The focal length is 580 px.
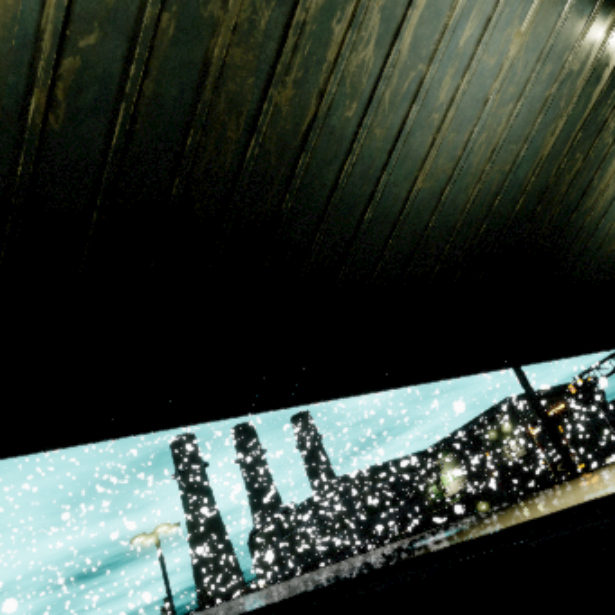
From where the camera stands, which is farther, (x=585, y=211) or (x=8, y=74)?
(x=585, y=211)

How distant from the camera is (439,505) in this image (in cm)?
7825

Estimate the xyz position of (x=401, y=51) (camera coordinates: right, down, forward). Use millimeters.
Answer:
(798, -2150, 4584)

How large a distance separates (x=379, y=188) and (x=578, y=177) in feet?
11.4

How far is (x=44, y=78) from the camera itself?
3.53 metres

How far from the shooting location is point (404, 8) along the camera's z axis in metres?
4.35

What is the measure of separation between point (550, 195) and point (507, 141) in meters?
1.52

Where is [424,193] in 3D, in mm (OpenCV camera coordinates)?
(1241, -1197, 5778)

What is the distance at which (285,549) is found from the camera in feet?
269

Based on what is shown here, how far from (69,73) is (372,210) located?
2852mm

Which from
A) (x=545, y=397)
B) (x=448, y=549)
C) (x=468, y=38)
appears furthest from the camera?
(x=545, y=397)

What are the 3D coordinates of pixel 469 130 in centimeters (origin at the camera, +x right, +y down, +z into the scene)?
(167, -182, 556)

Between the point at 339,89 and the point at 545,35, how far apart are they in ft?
8.06

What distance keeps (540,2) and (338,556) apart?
7403 centimetres

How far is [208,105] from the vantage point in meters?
4.09

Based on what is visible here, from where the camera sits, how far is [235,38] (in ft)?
12.8

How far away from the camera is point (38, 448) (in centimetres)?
523

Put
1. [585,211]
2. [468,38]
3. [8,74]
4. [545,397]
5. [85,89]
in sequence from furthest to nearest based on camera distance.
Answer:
1. [545,397]
2. [585,211]
3. [468,38]
4. [85,89]
5. [8,74]

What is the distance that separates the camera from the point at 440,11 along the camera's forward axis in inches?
178

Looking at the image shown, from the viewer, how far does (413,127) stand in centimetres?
515

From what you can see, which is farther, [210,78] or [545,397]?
[545,397]

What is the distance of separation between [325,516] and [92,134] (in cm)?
7694

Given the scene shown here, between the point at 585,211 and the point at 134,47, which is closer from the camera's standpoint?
the point at 134,47
